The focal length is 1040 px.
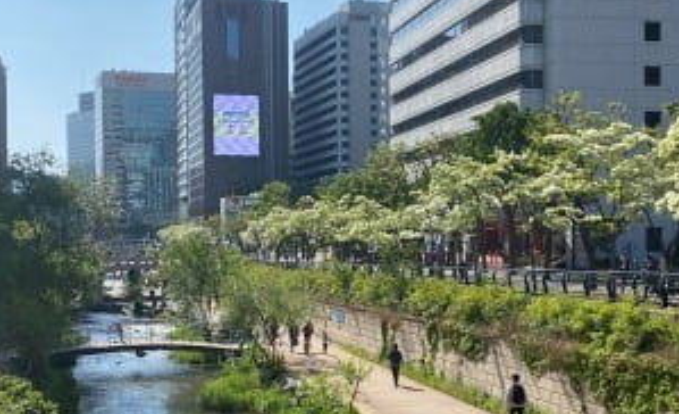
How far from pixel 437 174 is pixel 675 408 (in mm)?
32284

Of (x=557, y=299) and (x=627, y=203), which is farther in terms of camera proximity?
(x=627, y=203)

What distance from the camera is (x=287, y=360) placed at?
62876 millimetres

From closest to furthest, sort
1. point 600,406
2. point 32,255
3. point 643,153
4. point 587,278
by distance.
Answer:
1. point 600,406
2. point 587,278
3. point 643,153
4. point 32,255

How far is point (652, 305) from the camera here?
3318 cm

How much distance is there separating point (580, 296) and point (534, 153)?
17.3m

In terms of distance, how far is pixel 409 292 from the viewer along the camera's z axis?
55.0 m

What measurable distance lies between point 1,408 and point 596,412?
1788cm

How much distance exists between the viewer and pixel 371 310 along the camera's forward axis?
61.9 m

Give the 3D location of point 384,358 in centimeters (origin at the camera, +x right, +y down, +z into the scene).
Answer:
(251, 827, 5787)

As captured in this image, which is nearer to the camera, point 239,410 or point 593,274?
point 593,274

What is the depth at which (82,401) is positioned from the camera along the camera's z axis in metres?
57.0

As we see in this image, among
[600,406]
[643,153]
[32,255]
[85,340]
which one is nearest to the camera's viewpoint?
[600,406]

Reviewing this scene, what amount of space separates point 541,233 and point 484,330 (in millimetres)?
26897

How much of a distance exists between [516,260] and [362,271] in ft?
37.1

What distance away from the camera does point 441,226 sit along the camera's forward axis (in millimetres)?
58999

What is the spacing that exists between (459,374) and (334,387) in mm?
7610

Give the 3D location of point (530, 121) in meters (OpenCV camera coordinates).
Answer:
(11.93, -5.34, 65.02)

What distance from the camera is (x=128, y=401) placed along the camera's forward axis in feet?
187

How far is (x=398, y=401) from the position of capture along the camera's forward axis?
4476 cm

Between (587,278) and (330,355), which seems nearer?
(587,278)

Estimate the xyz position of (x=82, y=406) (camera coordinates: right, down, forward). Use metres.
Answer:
(-13.43, 10.37, 55.40)

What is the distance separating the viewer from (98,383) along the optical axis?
64.9 meters
